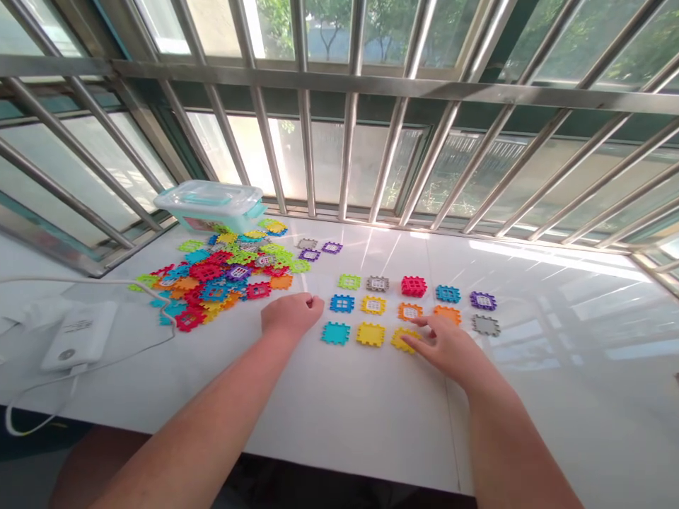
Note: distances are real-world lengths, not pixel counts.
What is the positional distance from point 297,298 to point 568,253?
88.4 centimetres

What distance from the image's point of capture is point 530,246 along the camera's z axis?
0.712 meters

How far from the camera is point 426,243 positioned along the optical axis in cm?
67.2

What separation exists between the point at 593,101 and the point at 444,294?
1.693 feet

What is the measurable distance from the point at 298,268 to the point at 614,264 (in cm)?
99.3

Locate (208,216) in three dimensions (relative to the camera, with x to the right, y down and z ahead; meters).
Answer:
(-0.338, -0.130, 0.575)

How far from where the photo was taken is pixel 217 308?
454mm

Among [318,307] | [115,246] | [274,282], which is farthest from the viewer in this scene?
[115,246]

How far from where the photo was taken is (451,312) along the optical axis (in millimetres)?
472

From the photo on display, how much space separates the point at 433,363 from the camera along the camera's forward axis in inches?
13.62

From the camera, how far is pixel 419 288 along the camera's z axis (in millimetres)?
494

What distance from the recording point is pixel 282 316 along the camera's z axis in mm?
400

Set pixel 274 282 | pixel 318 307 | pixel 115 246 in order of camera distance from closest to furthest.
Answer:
pixel 318 307 → pixel 274 282 → pixel 115 246

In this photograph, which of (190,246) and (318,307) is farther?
(190,246)

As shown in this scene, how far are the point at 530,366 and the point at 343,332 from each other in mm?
1167

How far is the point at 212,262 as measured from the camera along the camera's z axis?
53.9 cm

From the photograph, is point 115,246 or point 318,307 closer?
point 318,307

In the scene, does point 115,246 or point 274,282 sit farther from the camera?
point 115,246

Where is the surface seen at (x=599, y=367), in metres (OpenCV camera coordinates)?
(0.934, 0.536, 0.755)

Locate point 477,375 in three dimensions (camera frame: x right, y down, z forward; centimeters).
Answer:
(19.4, 22.3, 29.8)

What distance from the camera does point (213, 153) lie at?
5.792 ft

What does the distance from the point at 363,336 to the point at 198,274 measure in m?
0.408

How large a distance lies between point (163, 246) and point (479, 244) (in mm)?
945
